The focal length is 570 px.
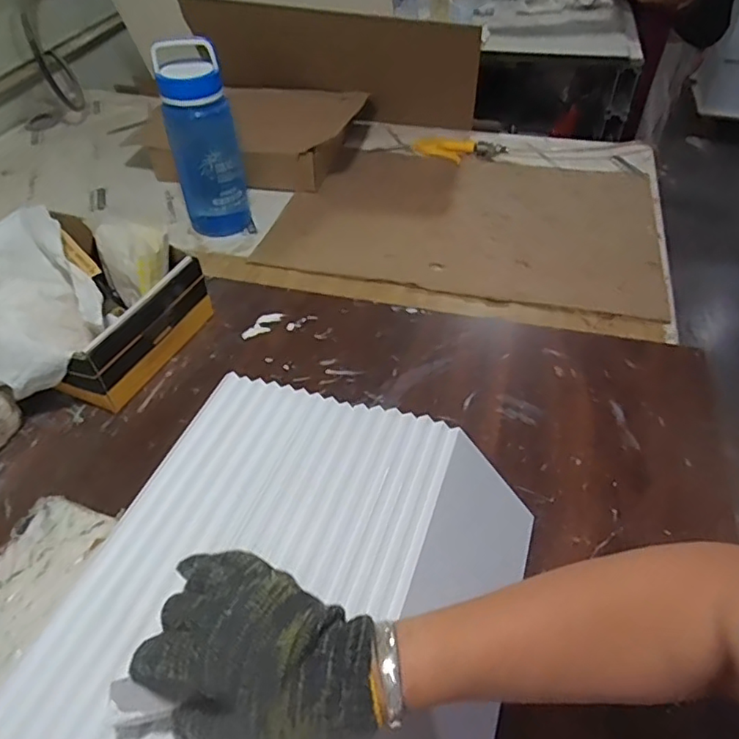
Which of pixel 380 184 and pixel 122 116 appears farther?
pixel 122 116

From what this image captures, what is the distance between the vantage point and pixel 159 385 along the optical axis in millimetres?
724

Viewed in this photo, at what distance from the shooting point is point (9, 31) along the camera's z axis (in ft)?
4.20

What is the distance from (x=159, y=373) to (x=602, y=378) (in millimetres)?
566

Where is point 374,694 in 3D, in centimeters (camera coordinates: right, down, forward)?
(0.3, 18.1, 31.8)

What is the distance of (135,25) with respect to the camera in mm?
1267

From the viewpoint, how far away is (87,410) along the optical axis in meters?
0.70

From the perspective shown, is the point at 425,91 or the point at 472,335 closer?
the point at 472,335

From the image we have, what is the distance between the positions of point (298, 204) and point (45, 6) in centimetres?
89.7

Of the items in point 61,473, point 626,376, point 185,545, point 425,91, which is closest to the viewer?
point 185,545

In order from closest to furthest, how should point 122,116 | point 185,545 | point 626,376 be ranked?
point 185,545 → point 626,376 → point 122,116

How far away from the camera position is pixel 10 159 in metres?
1.25

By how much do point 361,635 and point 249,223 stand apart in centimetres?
82.3

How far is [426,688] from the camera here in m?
0.32

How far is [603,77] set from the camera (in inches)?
60.59

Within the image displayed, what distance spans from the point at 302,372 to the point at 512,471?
0.29 meters

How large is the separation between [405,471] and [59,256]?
52.9cm

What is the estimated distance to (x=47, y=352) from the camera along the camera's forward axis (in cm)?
63.1

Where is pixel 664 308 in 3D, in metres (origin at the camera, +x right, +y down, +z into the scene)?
(0.421, -0.087, 0.817)

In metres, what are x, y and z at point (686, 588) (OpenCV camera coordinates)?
(0.169, 0.116, 0.305)

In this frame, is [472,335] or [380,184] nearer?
[472,335]

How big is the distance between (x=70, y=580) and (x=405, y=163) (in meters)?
0.95

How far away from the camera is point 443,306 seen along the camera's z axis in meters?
0.83
